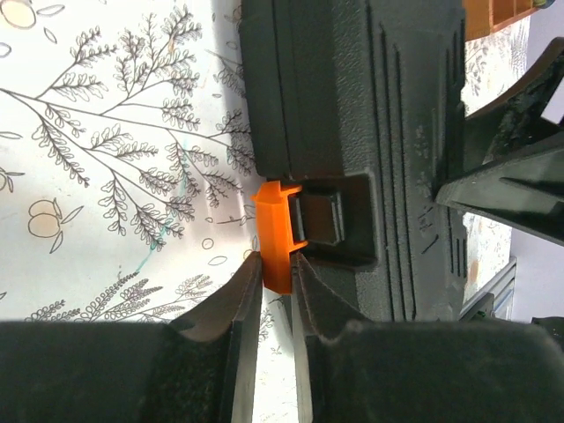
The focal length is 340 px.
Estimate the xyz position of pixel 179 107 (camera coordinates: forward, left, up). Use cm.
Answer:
(15.1, 4.6, 4.8)

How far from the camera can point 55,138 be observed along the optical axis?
0.119m

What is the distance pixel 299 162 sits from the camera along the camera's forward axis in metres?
0.153

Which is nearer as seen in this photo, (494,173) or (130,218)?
(130,218)

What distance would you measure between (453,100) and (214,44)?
0.142m

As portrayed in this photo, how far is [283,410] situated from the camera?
8.72 inches

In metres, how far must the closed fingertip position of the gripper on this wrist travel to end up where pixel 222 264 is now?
0.039

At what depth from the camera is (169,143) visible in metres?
0.149

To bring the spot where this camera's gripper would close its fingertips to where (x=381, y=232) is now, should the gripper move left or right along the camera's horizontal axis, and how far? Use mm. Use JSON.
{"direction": "right", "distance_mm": 48}

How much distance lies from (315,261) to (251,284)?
0.067 m

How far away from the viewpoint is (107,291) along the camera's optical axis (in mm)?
136

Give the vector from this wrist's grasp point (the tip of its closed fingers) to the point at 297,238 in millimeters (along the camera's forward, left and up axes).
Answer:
(10, -10, 8)

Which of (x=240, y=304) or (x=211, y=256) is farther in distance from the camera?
(x=211, y=256)

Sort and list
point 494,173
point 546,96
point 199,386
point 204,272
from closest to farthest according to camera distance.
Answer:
point 199,386, point 204,272, point 494,173, point 546,96

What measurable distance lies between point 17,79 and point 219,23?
0.294ft

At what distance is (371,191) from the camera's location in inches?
5.82

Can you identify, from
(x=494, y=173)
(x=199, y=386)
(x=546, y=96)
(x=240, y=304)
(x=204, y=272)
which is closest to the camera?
(x=199, y=386)

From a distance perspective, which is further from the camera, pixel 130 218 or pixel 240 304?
pixel 130 218

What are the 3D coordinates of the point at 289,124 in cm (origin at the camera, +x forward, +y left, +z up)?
(15.1, -0.2, 4.0)

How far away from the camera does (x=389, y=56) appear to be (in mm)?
149

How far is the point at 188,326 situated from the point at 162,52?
12.1 cm

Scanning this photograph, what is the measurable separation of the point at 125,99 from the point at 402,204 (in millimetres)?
133

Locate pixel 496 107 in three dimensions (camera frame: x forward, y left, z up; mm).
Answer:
(243, -152, 78)

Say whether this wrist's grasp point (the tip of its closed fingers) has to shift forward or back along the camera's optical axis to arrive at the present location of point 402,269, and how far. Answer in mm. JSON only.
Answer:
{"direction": "forward", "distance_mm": 28}

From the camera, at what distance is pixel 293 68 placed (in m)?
0.143

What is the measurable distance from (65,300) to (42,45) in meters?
0.090

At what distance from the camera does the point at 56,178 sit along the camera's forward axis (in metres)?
0.120
